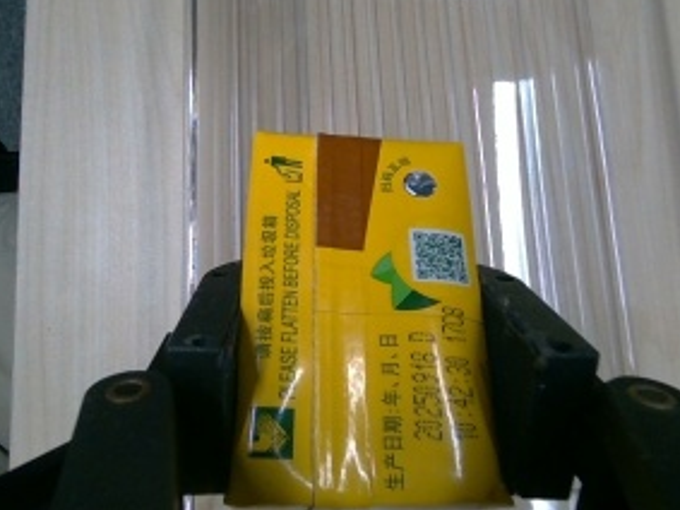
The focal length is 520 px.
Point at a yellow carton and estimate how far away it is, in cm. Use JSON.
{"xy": [366, 434], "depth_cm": 6.7}
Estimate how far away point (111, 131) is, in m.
0.217
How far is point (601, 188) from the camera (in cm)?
21.2
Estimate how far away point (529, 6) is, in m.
0.228
